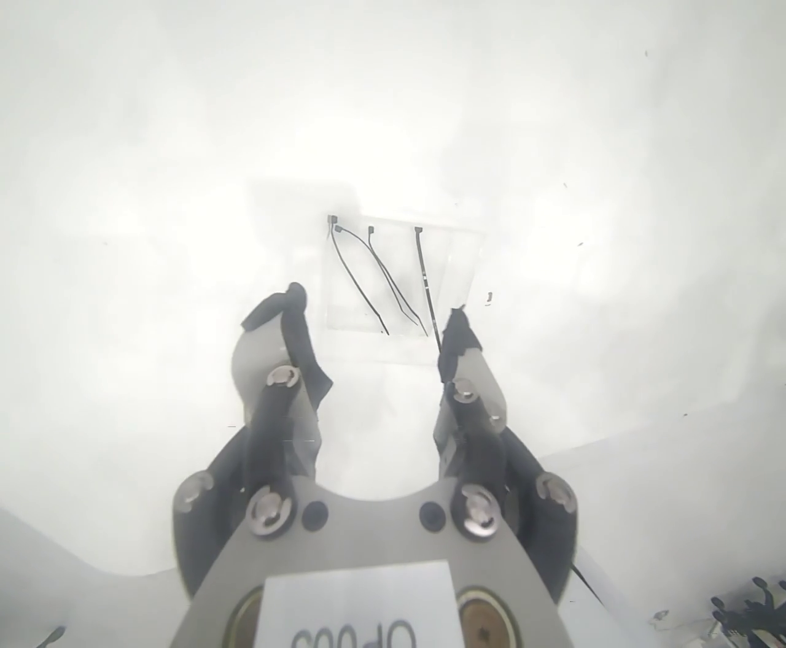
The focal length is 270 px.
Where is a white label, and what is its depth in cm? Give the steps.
Position in the image: (391, 606)
Opposite edges: (261, 604), (455, 604)
Size in pixels = 455 - 261 = 194 px
Actual size: about 3.4 cm
Depth = focal length * actual size / size in pixels = 270 * 3.4 / 194 = 4.7 cm
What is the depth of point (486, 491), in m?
0.063
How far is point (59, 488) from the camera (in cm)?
25.3
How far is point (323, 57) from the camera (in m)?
0.153
